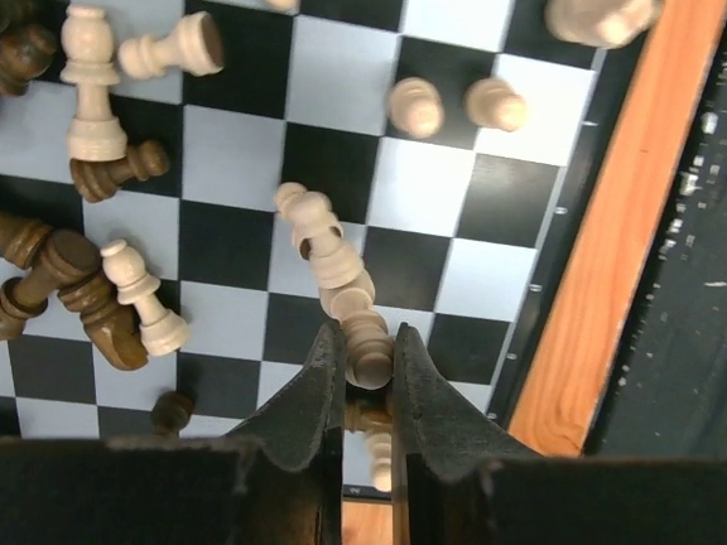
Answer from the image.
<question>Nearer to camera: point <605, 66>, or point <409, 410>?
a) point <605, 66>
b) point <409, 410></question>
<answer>b</answer>
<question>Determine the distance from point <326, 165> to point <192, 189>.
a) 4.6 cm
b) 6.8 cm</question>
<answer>a</answer>
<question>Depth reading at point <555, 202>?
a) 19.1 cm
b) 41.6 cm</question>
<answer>a</answer>
